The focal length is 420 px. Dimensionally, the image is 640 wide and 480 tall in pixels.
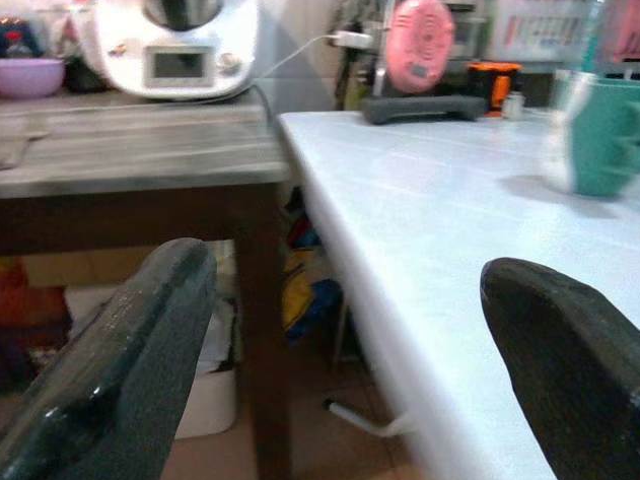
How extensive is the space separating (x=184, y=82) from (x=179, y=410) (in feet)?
2.492

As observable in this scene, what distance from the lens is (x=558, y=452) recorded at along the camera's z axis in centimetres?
7.2

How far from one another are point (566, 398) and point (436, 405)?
0.113 meters

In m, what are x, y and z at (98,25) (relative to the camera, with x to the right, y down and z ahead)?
(-0.403, -0.390, 0.745)

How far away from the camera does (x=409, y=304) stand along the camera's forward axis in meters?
0.216

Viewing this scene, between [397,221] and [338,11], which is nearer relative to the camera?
[397,221]

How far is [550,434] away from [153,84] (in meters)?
0.802

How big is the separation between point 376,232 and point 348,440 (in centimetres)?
78.8

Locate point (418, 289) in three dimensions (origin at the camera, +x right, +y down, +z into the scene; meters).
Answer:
(0.055, 0.028, 0.227)

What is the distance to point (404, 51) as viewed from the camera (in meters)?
0.655

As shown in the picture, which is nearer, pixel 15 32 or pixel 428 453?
pixel 428 453

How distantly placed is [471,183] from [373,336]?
0.222m

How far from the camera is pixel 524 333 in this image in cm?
8.1

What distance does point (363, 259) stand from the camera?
27.2 centimetres

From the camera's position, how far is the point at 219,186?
43.2 centimetres

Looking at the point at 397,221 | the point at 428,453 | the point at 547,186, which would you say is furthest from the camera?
the point at 547,186

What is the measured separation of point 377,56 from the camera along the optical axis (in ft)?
2.478

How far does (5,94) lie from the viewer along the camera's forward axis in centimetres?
79.0

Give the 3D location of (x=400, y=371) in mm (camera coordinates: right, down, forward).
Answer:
(40, 66, 204)

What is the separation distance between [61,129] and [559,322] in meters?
0.657

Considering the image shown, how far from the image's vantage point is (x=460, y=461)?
0.152 metres

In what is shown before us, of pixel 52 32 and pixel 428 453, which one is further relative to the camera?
pixel 52 32

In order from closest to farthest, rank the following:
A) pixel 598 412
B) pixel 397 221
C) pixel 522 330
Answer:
pixel 598 412
pixel 522 330
pixel 397 221
